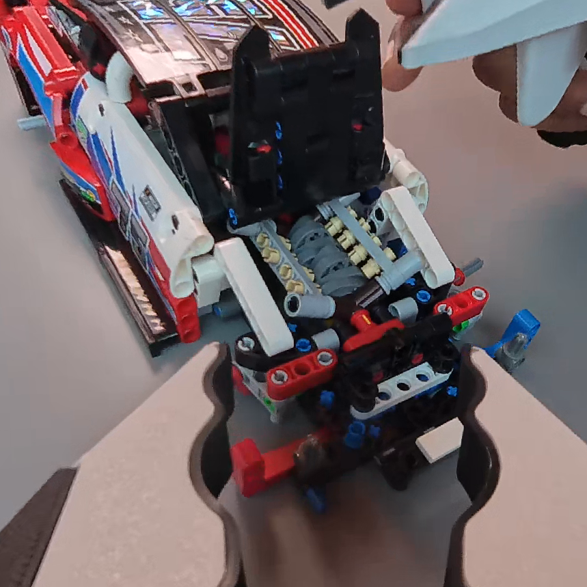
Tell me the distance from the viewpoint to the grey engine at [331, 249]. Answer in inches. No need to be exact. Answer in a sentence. The distance from the camera to the grey engine at [331, 249] comes out to 7 inches.
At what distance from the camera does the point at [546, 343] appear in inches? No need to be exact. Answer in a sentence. The distance between the lens and the point at [546, 343] is 8 inches.
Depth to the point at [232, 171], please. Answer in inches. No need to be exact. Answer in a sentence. From the viewpoint of this photo, the point at [232, 171] is 7 inches away.
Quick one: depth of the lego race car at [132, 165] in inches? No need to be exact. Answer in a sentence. Measured from the camera, the lego race car at [132, 165] is 8 inches away.
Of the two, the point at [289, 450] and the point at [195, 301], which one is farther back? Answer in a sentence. Comparing how far the point at [289, 450] and the point at [195, 301] are from the camera, the farther is the point at [195, 301].
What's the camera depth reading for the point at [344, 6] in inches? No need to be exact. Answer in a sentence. From the viewpoint of this photo, the point at [344, 6] is 16 inches away.
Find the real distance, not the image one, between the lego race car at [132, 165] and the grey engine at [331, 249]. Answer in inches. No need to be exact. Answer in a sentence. Measured point to point, the lego race car at [132, 165] and the grey engine at [331, 249] are 3 inches apart.
